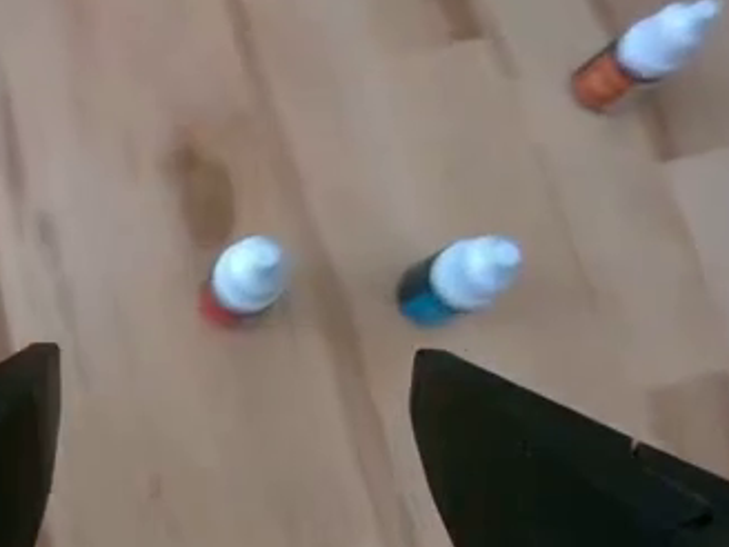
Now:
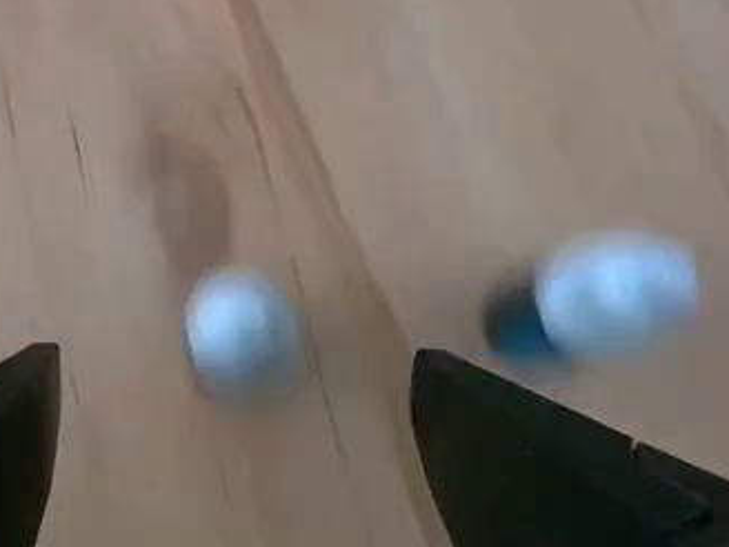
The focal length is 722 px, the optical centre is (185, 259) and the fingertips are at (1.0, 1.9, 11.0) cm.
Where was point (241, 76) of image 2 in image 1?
[246, 110]
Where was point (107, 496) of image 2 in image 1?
[136, 400]
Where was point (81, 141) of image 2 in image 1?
[131, 145]
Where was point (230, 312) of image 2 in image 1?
[228, 273]
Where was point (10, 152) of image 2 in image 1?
[80, 147]
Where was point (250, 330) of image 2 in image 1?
[242, 286]
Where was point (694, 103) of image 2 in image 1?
[537, 159]
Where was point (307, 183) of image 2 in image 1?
[287, 187]
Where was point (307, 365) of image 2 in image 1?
[279, 312]
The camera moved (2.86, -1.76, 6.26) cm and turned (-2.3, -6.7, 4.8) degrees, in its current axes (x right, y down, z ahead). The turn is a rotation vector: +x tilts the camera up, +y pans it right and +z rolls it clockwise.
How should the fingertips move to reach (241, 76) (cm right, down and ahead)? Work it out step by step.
Same point in image 1: (246, 110)
Lens distortion: small
Without the rotation = (246, 110) rotated by (2.3, 6.7, -4.8) degrees = (319, 69)
Shift in x = 319 - 241 = 78 px
Pixels from centre = 319 - 185 = 134 px
Depth = (focal length * move right - pixels from centre * move ahead) / shift = (722 * 2.86 - 134 * 6.26) / 78 = (2064.92 - 838.84) / 78 = 1226.08 / 78 = 15.7 cm
Right of the camera = (x - centre x) * depth / focal length = (241 - 185) * 15.7 / 722 = 1.2 cm
Down from the camera = (y - centre y) * depth / focal length = (76 - 259) * 15.7 / 722 = -4.0 cm
From the fingertips = (right, down, depth) - fingertips = (1.2, -4.0, 15.7) - (1.0, 1.9, 11.0) = (0.2, -5.9, 4.7) cm
Between the fingers? no
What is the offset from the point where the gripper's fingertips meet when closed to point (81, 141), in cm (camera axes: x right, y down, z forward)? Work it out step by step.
Same point in image 1: (131, 145)
Lens distortion: small
Without the rotation = (131, 145) rotated by (2.3, 6.7, -4.8) degrees = (205, 117)
Shift in x = 205 - 81 = 124 px
Pixels from centre = 205 - 185 = 20 px
Depth = (focal length * move right - pixels from centre * move ahead) / shift = (722 * 2.86 - 20 * 6.26) / 124 = (2064.92 - 125.2) / 124 = 1939.72 / 124 = 15.6 cm
Right of the camera = (x - centre x) * depth / focal length = (81 - 185) * 15.6 / 722 = -2.2 cm
Down from the camera = (y - centre y) * depth / focal length = (141 - 259) * 15.6 / 722 = -2.5 cm
From the fingertips = (right, down, depth) - fingertips = (-2.2, -2.5, 15.6) - (1.0, 1.9, 11.0) = (-3.2, -4.4, 4.6) cm
Between the fingers? no
